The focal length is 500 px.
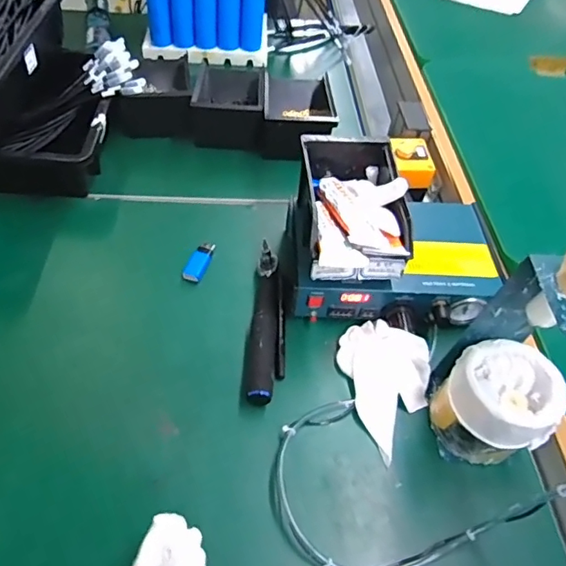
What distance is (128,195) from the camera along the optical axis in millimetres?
695

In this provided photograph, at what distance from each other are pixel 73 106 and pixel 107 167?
3.86 inches

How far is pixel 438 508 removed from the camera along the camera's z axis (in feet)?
1.543

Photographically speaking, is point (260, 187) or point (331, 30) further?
point (331, 30)

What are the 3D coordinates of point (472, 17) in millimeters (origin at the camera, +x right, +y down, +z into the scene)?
(393, -558, 1117)

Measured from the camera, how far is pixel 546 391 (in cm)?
46.5

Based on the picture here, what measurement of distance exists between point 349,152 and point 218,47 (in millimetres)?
491

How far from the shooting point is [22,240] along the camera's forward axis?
61.7cm

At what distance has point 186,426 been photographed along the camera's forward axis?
1.629 ft

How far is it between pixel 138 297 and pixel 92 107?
1.045 feet

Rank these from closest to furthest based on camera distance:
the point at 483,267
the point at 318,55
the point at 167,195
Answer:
1. the point at 483,267
2. the point at 167,195
3. the point at 318,55

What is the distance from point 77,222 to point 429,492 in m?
0.527

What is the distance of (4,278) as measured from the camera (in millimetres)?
574

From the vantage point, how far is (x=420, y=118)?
817 mm

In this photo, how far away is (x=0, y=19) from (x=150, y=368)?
595mm

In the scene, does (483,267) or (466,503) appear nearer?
(466,503)

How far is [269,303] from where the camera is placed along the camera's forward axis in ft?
1.894

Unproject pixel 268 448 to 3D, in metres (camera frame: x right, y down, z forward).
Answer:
(-0.015, 0.161, 0.482)

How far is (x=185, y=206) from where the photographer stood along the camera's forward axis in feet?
2.256

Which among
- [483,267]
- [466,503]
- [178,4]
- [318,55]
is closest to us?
[466,503]

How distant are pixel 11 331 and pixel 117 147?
367 mm

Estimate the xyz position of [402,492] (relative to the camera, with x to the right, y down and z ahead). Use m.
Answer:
(0.110, 0.196, 0.477)

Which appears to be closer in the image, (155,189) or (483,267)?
(483,267)
